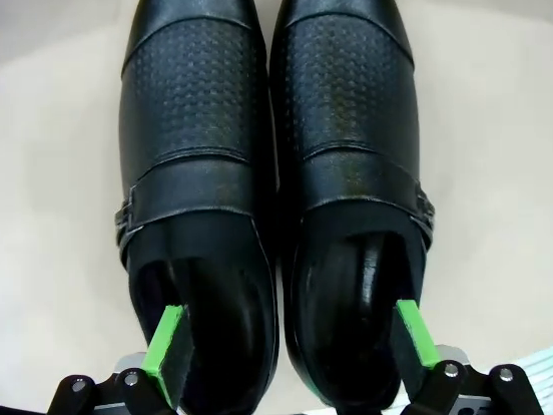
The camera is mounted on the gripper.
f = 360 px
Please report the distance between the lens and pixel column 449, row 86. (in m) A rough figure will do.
Close to 0.22 meters.

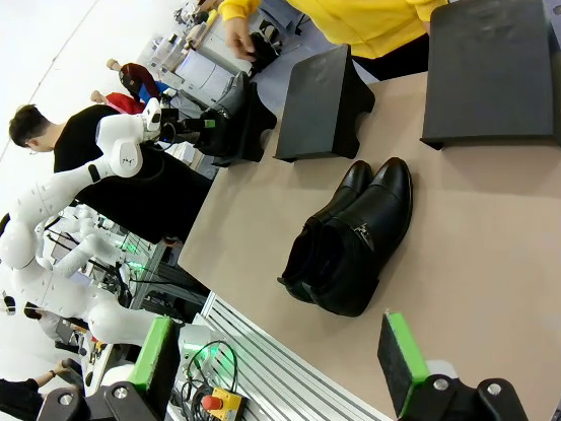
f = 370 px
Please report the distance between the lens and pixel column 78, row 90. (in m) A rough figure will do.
Close to 4.52 meters.

